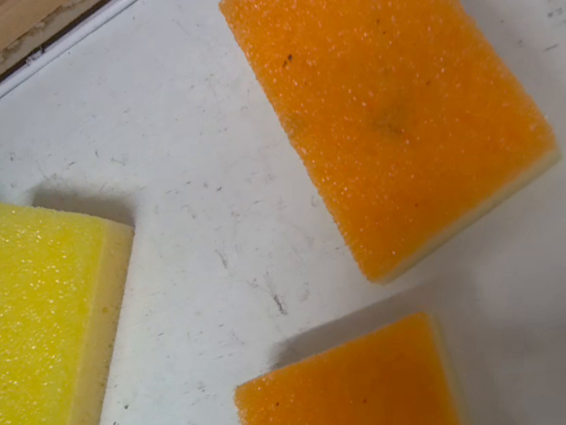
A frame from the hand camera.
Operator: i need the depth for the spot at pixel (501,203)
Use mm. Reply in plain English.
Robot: The spot at pixel (501,203) sits 138 millimeters from the camera.
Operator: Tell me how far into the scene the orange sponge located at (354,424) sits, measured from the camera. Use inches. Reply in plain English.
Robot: Relative to the camera, the orange sponge located at (354,424) sits at a depth of 5.2 inches.
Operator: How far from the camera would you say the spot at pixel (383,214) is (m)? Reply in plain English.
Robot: The spot at pixel (383,214) has a depth from the camera of 0.139 meters.
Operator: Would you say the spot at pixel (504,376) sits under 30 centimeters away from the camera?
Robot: yes
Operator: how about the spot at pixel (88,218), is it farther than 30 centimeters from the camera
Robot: no
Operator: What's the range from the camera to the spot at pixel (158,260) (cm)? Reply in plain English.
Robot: From the viewpoint of this photo, the spot at pixel (158,260) is 20.9 centimeters away.
